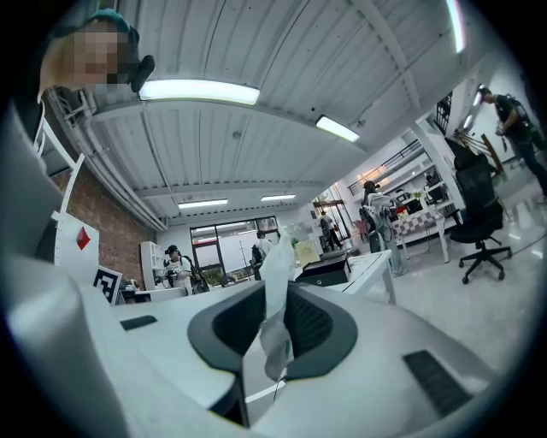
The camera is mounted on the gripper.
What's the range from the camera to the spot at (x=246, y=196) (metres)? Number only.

4.17

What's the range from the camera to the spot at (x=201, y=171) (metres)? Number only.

2.48

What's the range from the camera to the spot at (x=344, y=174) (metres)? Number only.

3.94

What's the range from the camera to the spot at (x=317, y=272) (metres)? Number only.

0.65

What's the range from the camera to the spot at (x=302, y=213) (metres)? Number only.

5.74

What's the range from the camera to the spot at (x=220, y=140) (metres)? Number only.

1.96

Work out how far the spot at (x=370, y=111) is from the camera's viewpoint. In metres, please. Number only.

1.90

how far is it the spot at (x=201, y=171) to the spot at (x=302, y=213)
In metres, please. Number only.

4.43

